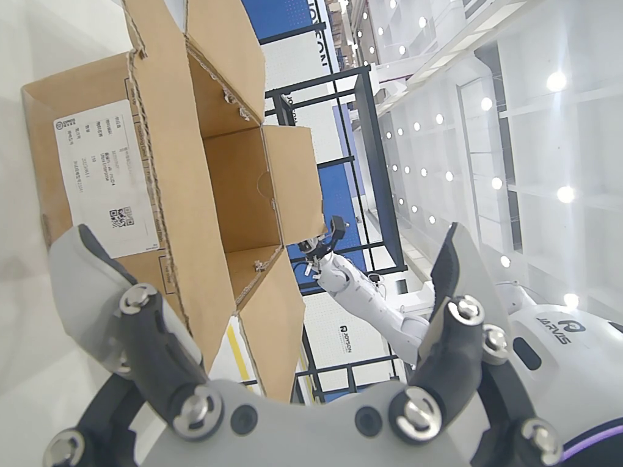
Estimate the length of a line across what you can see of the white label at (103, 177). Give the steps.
Actual size ~ 12.7 cm
Endpoints: (89, 109), (121, 256)
Size in pixels = sqrt((121 - 89)**2 + (256 - 109)**2) = 150 px
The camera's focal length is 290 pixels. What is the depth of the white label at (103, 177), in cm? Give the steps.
Depth = focal length * actual size / size in pixels = 290 * 12.7 / 150 = 24.6 cm
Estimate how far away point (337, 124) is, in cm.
316.6
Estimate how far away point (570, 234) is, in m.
4.104
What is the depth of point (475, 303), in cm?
8.1
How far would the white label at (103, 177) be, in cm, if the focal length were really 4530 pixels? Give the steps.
Depth = focal length * actual size / size in pixels = 4530 * 12.7 / 150 = 383.5 cm
